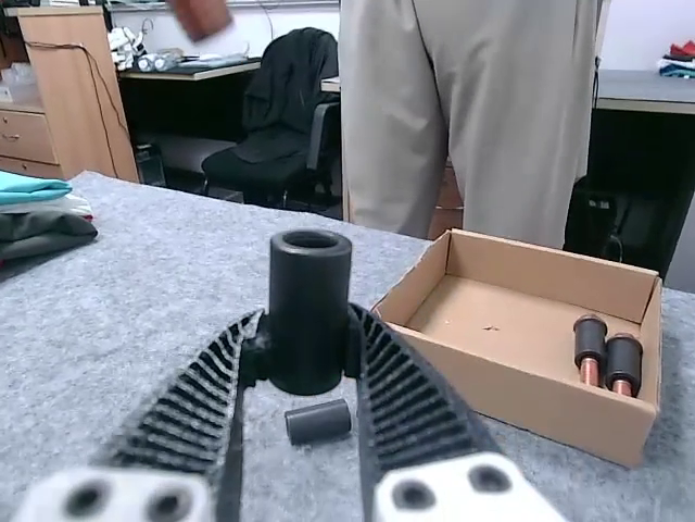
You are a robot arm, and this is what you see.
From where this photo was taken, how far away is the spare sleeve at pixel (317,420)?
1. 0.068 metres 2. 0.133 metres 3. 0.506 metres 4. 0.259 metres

4. 0.259 metres

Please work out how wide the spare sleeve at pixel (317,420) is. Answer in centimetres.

1.9 centimetres

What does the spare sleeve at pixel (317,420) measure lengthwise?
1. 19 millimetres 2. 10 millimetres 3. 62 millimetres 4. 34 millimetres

4. 34 millimetres

